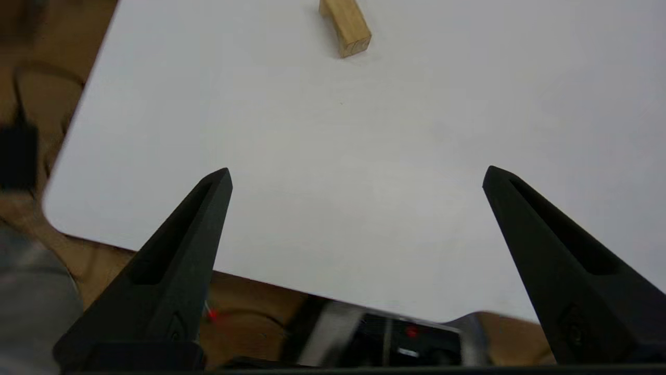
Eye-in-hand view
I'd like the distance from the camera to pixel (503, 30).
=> 393 mm
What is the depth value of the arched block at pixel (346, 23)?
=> 330 mm
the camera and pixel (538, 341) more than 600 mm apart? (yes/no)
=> no
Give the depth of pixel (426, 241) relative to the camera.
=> 354 mm
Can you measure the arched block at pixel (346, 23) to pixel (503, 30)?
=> 199 mm
